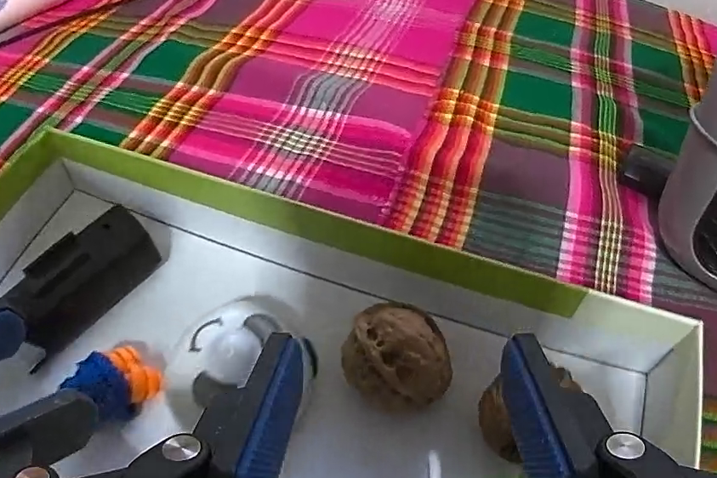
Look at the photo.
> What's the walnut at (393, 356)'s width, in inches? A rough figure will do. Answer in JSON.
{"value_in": 1}
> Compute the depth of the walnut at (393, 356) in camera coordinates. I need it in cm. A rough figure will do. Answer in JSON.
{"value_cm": 13}
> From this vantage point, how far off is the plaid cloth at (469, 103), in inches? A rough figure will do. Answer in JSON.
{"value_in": 10}
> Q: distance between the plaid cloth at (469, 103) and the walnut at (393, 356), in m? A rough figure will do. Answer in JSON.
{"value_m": 0.15}
